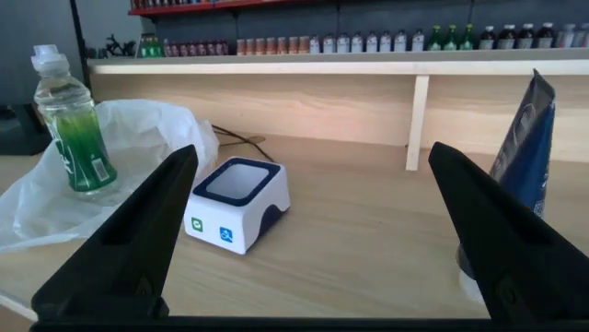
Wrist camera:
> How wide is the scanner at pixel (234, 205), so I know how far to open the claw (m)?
Approx. 0.140 m
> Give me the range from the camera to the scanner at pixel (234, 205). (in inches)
Approx. 14.0 in
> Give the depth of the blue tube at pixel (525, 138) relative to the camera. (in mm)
Approx. 205 mm
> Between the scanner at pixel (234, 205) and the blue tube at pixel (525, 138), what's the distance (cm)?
Approx. 28.0 cm
